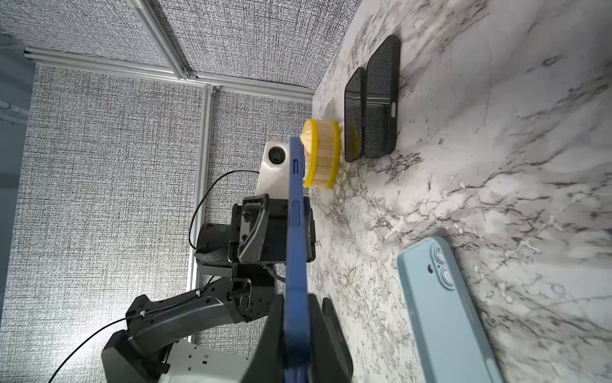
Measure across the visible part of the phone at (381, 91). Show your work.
Physical size ≈ 15.2 cm
Opposite edges: (379, 156), (383, 41)
Apparent size = √((383 - 379)² + (156 - 41)²) = 115 px
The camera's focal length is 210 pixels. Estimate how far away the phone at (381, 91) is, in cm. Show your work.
Distance = focal length · physical size / apparent size = 210 · 15.2 / 115 = 27.8 cm
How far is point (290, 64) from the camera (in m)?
0.679
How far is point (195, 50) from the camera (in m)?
0.652
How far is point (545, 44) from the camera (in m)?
0.133
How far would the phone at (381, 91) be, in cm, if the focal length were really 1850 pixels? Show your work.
Distance = focal length · physical size / apparent size = 1850 · 15.2 / 115 = 244.5 cm
